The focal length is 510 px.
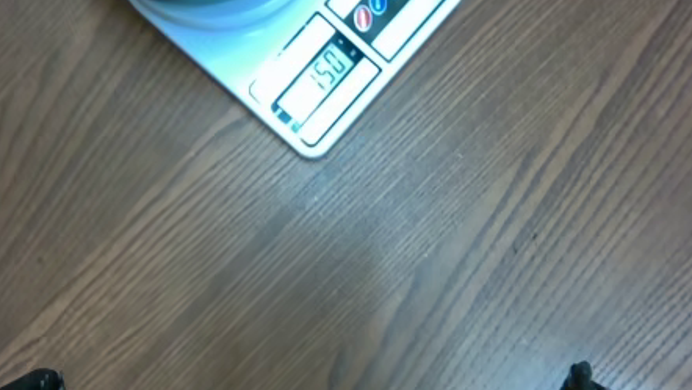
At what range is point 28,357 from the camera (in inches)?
12.70

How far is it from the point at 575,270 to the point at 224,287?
0.749 feet

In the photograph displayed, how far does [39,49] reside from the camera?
0.34m

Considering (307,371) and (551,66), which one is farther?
(551,66)

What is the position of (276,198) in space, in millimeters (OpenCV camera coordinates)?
(-47, 2, 336)

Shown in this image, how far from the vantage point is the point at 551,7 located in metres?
0.35

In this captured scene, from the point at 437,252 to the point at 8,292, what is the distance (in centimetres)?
28.9

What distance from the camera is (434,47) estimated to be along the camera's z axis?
13.65 inches

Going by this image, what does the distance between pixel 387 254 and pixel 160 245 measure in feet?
0.49

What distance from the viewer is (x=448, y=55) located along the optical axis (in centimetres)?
34.6

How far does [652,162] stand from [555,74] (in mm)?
85

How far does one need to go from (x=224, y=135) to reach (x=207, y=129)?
1.3 centimetres

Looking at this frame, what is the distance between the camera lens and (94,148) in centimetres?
33.7

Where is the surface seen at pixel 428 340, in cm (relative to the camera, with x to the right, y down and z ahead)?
(5.3, 9.5, 32.9)

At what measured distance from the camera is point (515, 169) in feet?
1.11

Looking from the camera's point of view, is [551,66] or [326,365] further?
[551,66]

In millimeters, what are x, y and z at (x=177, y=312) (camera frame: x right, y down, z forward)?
(-112, 78, 327)

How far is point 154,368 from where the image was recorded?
0.32m

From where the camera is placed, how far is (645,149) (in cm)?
34.2

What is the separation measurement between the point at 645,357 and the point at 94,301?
36.1 cm
